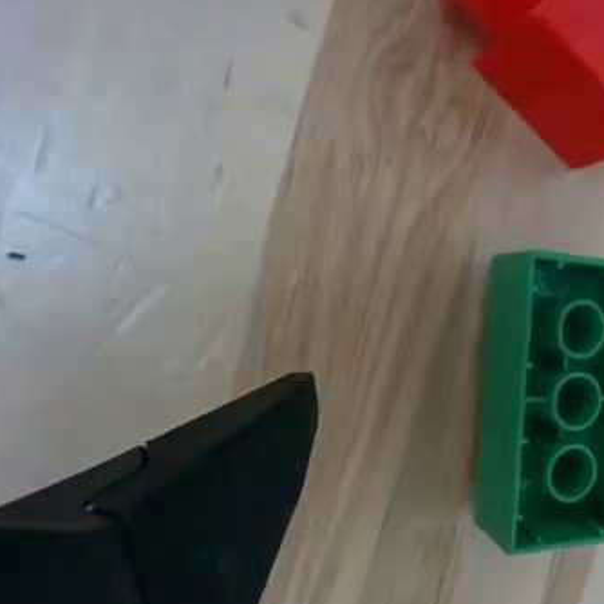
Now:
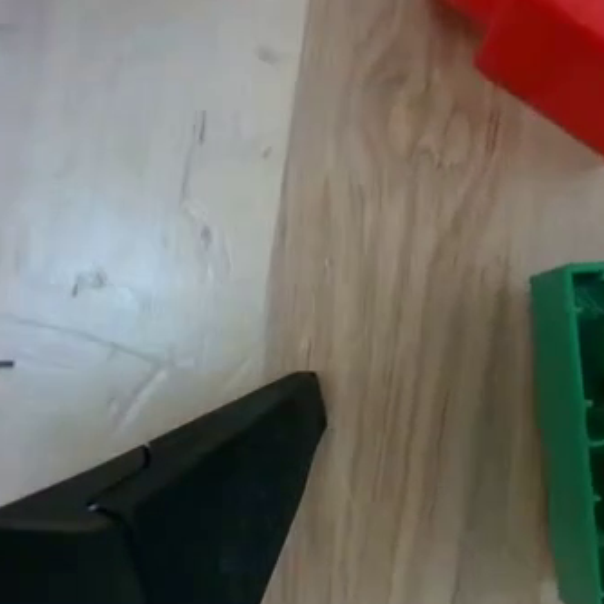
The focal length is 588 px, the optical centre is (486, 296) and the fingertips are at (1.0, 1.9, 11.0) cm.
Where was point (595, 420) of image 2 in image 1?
[531, 380]
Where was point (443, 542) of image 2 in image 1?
[384, 470]
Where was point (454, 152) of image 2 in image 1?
[445, 138]
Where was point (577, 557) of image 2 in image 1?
[500, 487]
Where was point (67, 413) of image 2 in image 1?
[71, 309]
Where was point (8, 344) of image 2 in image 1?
[20, 238]
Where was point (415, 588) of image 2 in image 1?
[354, 507]
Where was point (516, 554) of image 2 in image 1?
[441, 486]
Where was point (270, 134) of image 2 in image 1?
[288, 92]
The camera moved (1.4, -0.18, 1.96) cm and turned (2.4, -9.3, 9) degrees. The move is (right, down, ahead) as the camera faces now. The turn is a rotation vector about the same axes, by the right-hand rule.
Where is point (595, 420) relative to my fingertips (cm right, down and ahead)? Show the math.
Same point in image 1: (531, 380)
Lens distortion: small
Without the rotation = (531, 380) rotated by (-2.4, 9.3, -9) degrees = (645, 392)
Disparity in x = 645 - 595 = 50 px
Pixels from centre = 645 - 486 = 159 px
Depth = (focal length × move right - pixels from centre × move ahead) / disparity = (588 × 1.4 - 159 × 1.96) / 50 = (823.2 - 311.64) / 50 = 511.56 / 50 = 10.2 cm
Right of the camera = (x - centre x) × depth / focal length = (595 - 486) × 10.2 / 588 = 1.9 cm
Down from the camera = (y - centre y) × depth / focal length = (420 - 296) × 10.2 / 588 = 2.2 cm
From the fingertips = (right, down, depth) - fingertips = (1.9, 2.2, 10.2) - (1.0, 1.9, 11.0) = (0.9, 0.3, -0.8) cm
If I closed now, would that point be between the fingertips? yes
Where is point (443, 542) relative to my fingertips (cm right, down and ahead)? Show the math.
Same point in image 1: (384, 470)
Lens distortion: small
Without the rotation = (384, 470) rotated by (-2.4, 9.3, -9) degrees = (510, 501)
Disparity in x = 510 - 443 = 67 px
Pixels from centre = 510 - 486 = 24 px
Depth = (focal length × move right - pixels from centre × move ahead) / disparity = (588 × 1.4 - 24 × 1.96) / 67 = (823.2 - 47.04) / 67 = 776.16 / 67 = 11.6 cm
Right of the camera = (x - centre x) × depth / focal length = (443 - 486) × 11.6 / 588 = -0.8 cm
Down from the camera = (y - centre y) × depth / focal length = (542 - 296) × 11.6 / 588 = 4.9 cm
From the fingertips = (right, down, depth) - fingertips = (-0.8, 4.9, 11.6) - (1.0, 1.9, 11.0) = (-1.8, 3.0, 0.6) cm
If I closed now, would that point be between the fingertips? no
